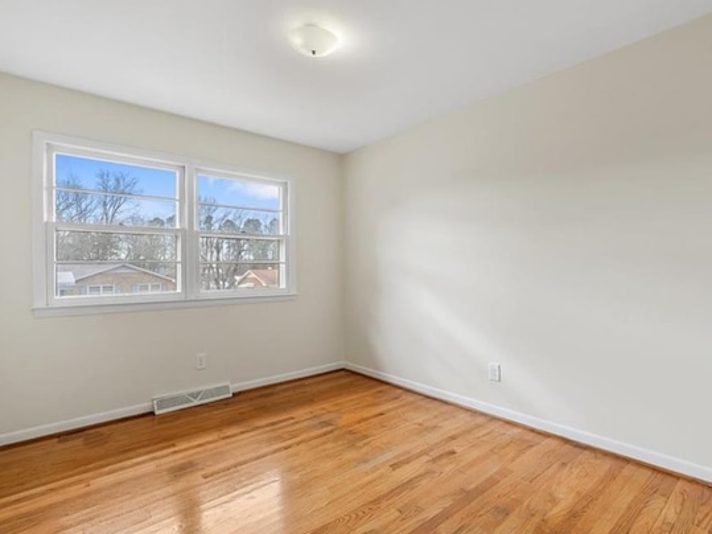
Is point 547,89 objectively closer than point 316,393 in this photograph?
Yes

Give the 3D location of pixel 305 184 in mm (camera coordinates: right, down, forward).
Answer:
(-537, -902, 4232)

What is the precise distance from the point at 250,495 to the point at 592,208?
2.62 metres

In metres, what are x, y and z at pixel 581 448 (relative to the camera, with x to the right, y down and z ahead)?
(1.44, 1.16, 2.38)

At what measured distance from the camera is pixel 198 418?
3.08 m

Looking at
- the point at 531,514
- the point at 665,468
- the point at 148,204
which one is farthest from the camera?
the point at 148,204

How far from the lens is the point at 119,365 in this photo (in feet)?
10.1

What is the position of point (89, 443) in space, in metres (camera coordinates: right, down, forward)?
(-1.78, 1.18, 2.67)

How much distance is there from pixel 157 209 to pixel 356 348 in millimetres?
2404

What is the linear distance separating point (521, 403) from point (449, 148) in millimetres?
2142

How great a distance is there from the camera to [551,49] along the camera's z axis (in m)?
2.31

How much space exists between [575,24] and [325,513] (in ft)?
9.41

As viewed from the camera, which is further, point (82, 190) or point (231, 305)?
point (231, 305)

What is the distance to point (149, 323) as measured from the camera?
324 centimetres

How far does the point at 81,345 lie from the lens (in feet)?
9.62

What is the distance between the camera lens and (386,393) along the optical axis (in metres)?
3.59

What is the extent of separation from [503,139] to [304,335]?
8.94 ft

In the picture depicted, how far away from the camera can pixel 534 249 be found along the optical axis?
270 cm

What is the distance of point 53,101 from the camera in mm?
2854

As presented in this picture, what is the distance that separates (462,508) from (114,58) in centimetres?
326

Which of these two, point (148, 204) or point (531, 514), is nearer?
point (531, 514)

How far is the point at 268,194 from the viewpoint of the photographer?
4.07 m

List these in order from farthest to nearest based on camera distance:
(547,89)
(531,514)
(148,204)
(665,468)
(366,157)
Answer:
(366,157), (148,204), (547,89), (665,468), (531,514)
